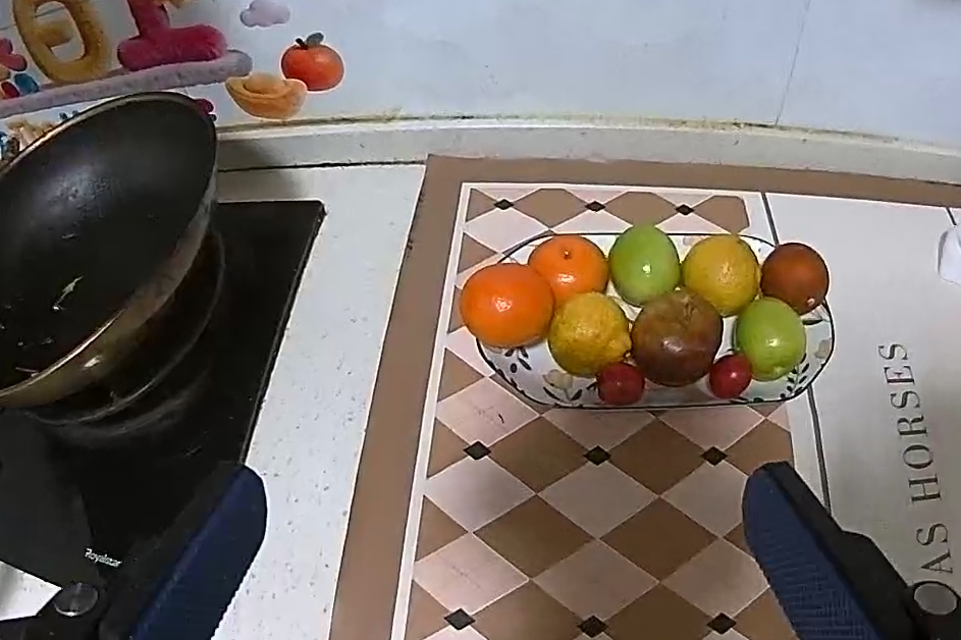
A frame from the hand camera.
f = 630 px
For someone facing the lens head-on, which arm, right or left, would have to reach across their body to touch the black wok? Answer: left
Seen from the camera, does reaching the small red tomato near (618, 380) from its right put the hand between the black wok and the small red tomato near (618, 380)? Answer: no
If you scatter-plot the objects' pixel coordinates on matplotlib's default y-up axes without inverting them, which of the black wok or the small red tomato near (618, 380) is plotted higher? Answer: the small red tomato
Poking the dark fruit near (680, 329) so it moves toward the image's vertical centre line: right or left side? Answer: right
